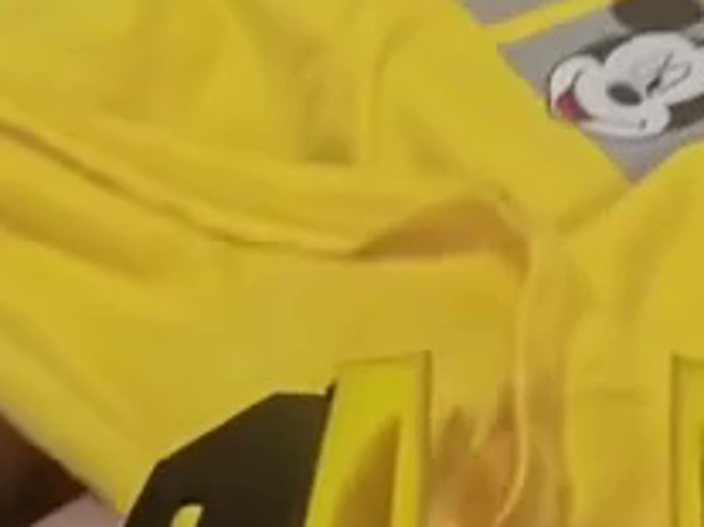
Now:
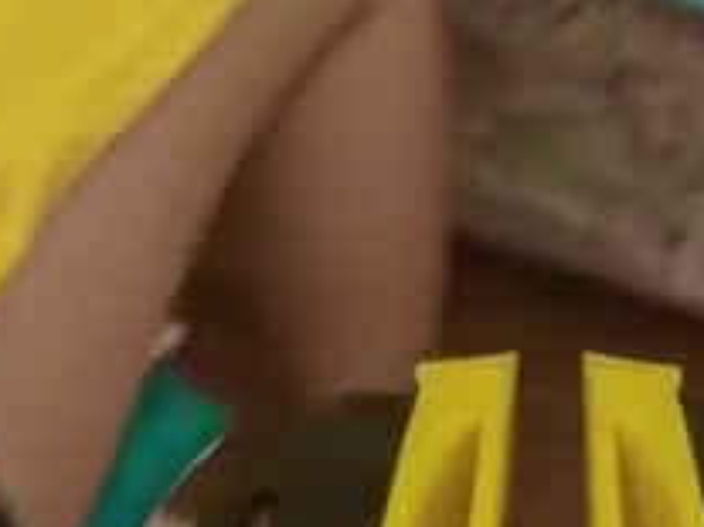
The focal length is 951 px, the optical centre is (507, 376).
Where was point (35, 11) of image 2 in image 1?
out of view
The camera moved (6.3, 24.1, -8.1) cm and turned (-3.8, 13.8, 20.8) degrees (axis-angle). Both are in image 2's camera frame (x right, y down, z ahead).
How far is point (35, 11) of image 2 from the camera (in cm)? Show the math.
Match in image 1: out of view, so can't triangulate
Depth ≈ 27.8 cm
